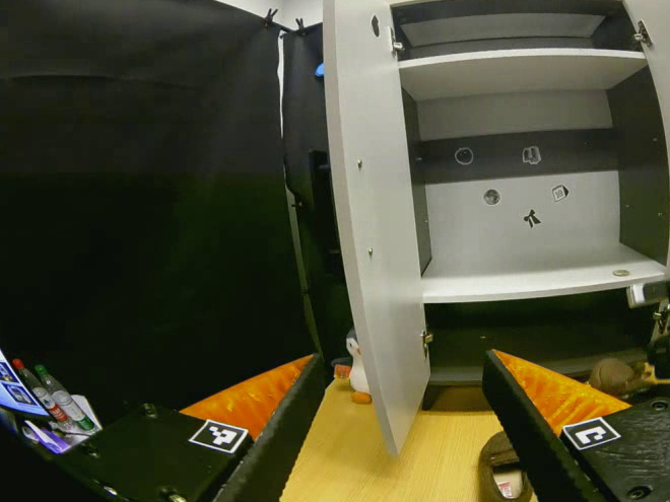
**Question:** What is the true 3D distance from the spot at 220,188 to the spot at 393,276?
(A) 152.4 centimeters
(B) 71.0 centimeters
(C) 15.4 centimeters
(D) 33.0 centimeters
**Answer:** B

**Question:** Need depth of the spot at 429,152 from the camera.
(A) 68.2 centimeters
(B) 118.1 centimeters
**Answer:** A

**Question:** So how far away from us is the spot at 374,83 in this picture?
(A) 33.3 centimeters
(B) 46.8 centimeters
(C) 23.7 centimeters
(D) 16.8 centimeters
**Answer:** A

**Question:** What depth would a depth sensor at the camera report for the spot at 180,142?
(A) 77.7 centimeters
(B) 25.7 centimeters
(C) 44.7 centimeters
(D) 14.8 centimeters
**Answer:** A

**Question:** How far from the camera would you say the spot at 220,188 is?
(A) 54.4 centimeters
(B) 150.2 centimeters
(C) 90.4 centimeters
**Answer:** C

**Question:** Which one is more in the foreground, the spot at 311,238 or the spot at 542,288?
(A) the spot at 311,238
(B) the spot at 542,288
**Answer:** B

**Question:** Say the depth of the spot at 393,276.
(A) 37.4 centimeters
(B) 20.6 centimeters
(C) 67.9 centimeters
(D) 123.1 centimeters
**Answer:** A

